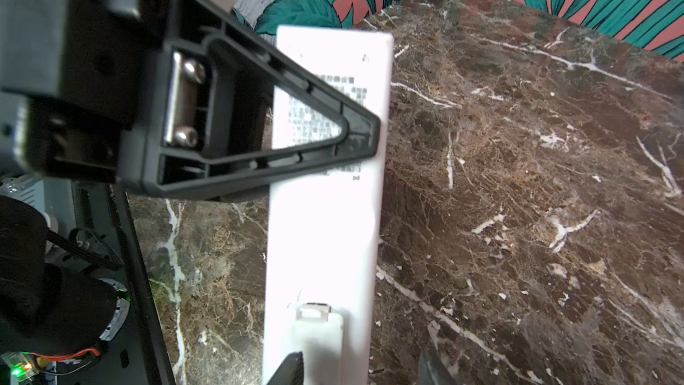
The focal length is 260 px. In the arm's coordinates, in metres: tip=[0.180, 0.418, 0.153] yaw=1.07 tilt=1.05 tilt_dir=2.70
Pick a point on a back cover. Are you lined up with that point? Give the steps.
Back cover: at (322, 351)
Spot straight below the gripper: (360, 370)
Gap right in the image: about -0.015 m
Gap up in the image: about 0.006 m
Image right, in the arm's axes = (cos(yaw), sin(yaw)) = (cos(1.07), sin(1.07)) = (0.480, 0.877)
Image up, in the arm's axes = (-sin(yaw), cos(yaw)) = (-0.877, 0.480)
Move = gap right * image right + gap up * image up = -0.015 * (0.480, 0.877) + 0.006 * (-0.877, 0.480) = (-0.012, -0.010) m
Target = tip + move = (0.180, 0.418) + (-0.012, -0.010) = (0.168, 0.408) m
Length of the move = sqrt((-0.012)^2 + (-0.010)^2) = 0.016 m
Lined up (within 0.02 m)? 0.016 < 0.02, so yes
